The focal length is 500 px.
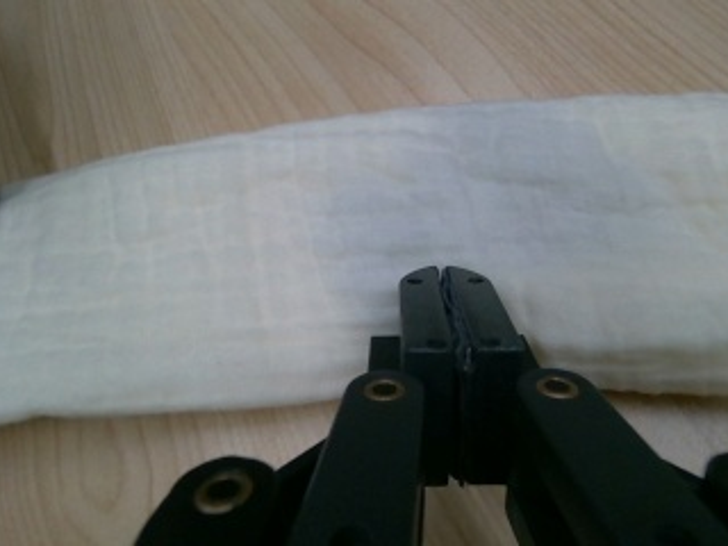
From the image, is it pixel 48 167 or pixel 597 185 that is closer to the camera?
pixel 597 185

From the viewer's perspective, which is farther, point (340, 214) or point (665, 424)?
point (340, 214)

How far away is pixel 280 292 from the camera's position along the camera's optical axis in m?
0.118

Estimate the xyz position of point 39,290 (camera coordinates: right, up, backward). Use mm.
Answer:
(-68, -4, -109)

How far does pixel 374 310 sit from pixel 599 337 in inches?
1.62

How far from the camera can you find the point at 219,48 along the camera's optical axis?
0.547 feet

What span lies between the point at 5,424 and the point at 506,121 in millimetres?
139

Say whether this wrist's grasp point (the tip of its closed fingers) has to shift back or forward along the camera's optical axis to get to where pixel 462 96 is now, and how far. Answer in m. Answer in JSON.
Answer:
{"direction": "forward", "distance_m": 0.030}

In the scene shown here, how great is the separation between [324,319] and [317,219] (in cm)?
2.7

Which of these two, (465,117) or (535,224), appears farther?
(465,117)

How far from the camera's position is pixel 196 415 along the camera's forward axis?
11.6cm

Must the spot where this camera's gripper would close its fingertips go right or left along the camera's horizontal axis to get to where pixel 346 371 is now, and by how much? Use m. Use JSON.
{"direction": "left", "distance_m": 0.020}

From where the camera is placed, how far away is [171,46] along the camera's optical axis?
17.1cm

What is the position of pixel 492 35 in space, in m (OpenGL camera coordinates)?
(0.040, 0.073, -0.150)

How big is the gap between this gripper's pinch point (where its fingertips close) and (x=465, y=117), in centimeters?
4.6

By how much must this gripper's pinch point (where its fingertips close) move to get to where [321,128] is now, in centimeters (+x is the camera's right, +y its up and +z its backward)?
(-2.8, 4.6, -2.5)

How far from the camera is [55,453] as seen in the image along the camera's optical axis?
0.385ft

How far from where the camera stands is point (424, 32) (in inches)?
6.09

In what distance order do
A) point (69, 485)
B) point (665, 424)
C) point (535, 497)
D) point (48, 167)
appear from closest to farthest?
point (535, 497)
point (665, 424)
point (69, 485)
point (48, 167)

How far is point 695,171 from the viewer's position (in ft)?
0.320

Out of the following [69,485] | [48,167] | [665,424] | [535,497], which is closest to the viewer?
[535,497]

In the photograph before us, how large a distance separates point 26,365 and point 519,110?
0.394 ft

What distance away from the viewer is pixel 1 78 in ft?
0.587

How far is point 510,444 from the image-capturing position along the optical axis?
0.071m

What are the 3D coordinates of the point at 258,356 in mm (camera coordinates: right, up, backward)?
(-24, -19, -114)

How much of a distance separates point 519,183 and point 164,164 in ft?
0.283

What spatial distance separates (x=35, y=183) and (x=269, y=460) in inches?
4.20
